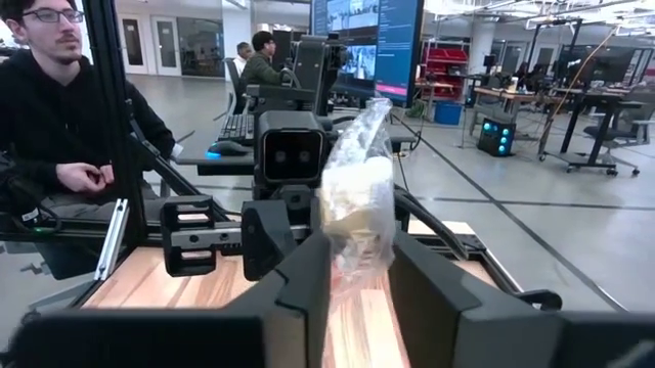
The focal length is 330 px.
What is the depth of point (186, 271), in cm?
24.2
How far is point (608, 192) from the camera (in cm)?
358.0
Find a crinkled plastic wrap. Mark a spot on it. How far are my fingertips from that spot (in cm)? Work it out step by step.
Where the fingertips would meet: at (360, 241), depth ~ 10.9 cm
Crinkled plastic wrap: at (355, 195), depth ~ 9.6 cm
Ahead = object depth - fingertip depth = 9.6 - 10.9 = -1.3 cm
Right of the fingertips ~ -0.3 cm
Down from the fingertips ~ -1.5 cm
Distance = sqrt(ahead**2 + right**2 + down**2) = sqrt((-1.3)**2 + (-0.3)**2 + (-1.5)**2) = 2.0 cm
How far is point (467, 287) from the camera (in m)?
0.066
